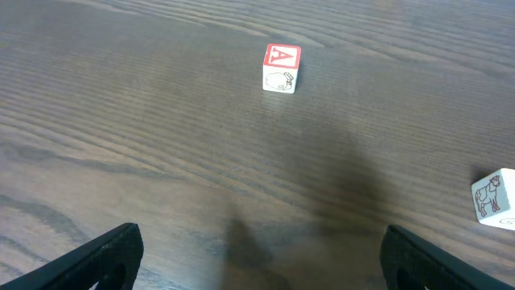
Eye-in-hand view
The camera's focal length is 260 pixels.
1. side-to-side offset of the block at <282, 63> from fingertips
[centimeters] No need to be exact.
Estimate: 2 centimetres to the right.
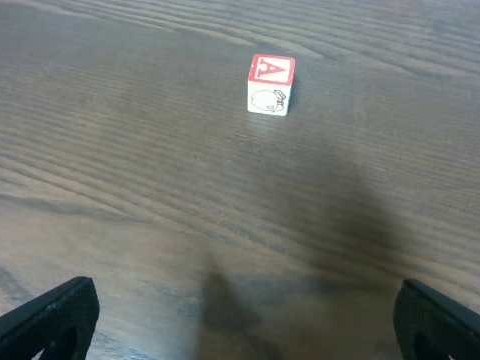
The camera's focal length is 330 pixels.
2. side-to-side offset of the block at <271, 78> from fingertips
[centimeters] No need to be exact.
Estimate: 2 centimetres to the right.
